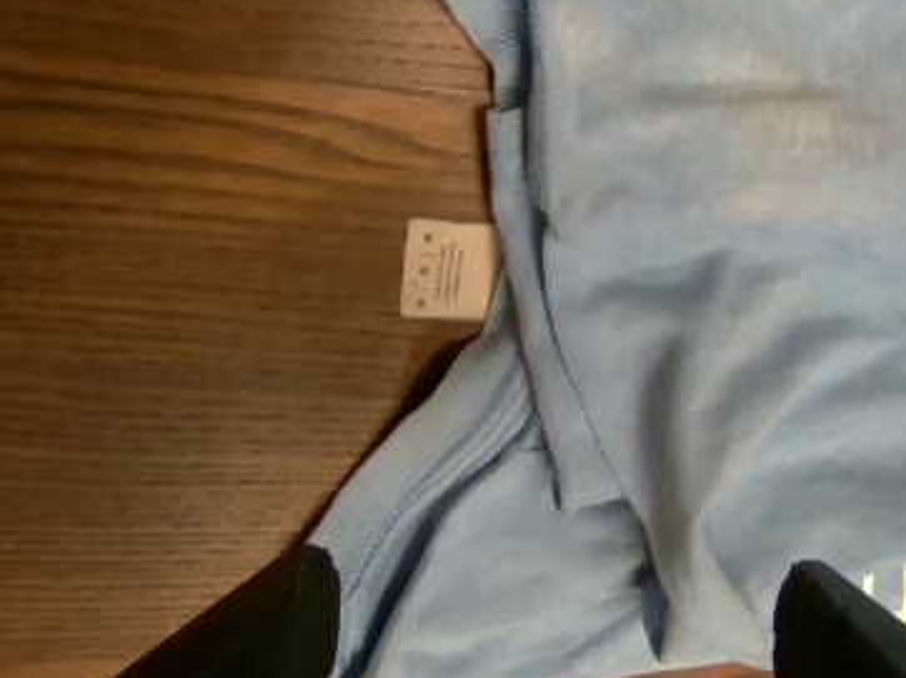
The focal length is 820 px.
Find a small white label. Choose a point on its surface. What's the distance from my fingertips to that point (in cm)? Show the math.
Where the fingertips would meet: pixel (556, 589), depth: about 9.5 cm
Small white label: pixel (451, 248), depth: about 20.7 cm
Ahead = object depth - fingertip depth = 20.7 - 9.5 = 11.2 cm
Right of the fingertips: about -2.8 cm
Down from the fingertips: about -4.7 cm
Total distance = sqrt(ahead^2 + right^2 + down^2) = sqrt(11.2^2 + (-2.8)^2 + (-4.7)^2) = 12.5 cm
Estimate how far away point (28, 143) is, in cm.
17.7
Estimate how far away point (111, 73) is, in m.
0.18
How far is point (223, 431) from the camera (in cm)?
20.9
